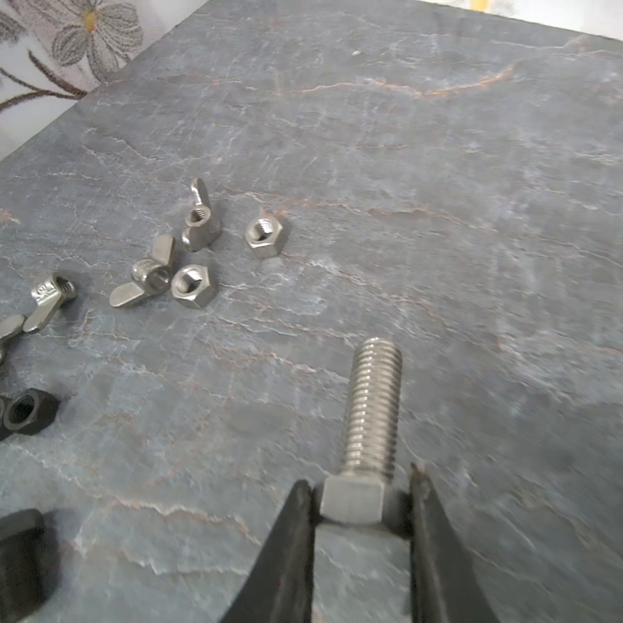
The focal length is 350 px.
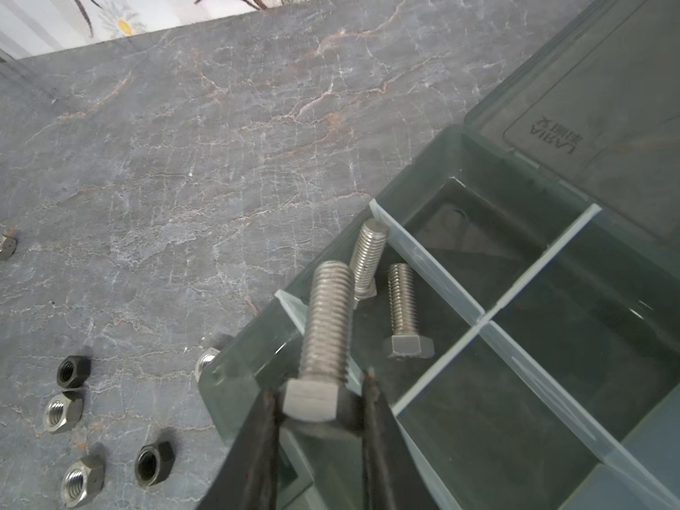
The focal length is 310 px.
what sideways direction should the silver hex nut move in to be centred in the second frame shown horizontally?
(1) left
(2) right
(2) right

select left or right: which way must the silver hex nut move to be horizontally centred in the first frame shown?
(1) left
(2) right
(2) right

